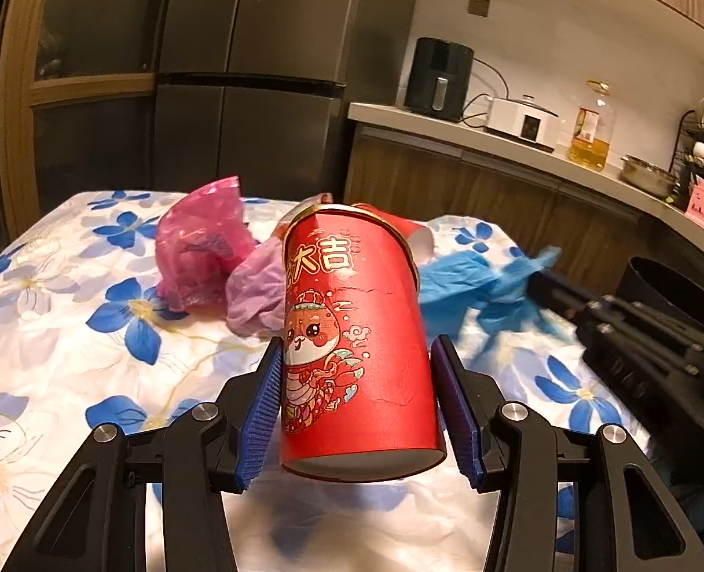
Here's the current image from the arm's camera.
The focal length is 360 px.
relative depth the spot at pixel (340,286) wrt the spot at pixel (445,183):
-838 millimeters
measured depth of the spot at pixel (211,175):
1041 millimeters
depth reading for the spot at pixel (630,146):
1088 millimeters
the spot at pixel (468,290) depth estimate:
184 millimeters
